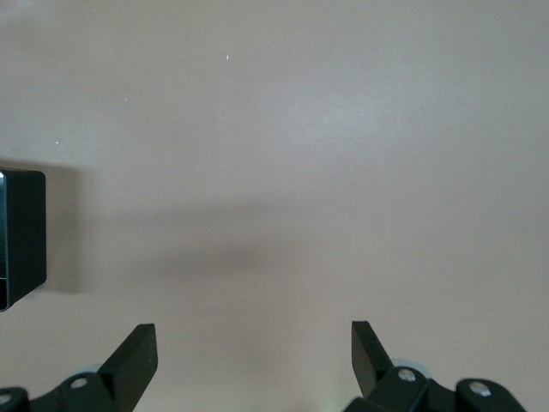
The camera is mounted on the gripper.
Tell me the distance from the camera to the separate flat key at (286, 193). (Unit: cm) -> No separate flat key in view
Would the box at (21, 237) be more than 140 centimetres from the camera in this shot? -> No
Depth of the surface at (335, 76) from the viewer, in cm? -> Around 58.4 centimetres
